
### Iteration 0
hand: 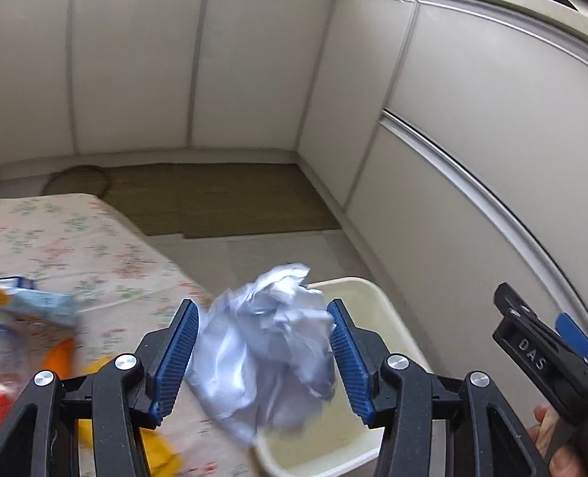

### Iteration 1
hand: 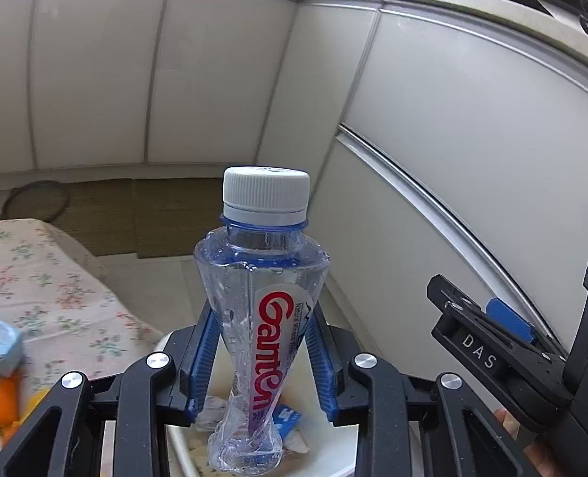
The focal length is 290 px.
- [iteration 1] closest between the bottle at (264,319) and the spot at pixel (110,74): The bottle at (264,319).
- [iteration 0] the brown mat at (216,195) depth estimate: 879 mm.
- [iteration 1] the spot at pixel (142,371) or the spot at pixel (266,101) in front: The spot at pixel (142,371).
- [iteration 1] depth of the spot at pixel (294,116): 790 mm.
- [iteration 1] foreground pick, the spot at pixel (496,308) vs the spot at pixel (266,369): The spot at pixel (266,369).
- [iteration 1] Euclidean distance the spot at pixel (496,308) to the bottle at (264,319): 215 mm.
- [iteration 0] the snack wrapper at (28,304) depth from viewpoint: 177 mm.
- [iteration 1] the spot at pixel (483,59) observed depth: 310 mm.
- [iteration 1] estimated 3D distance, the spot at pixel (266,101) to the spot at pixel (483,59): 723 mm.
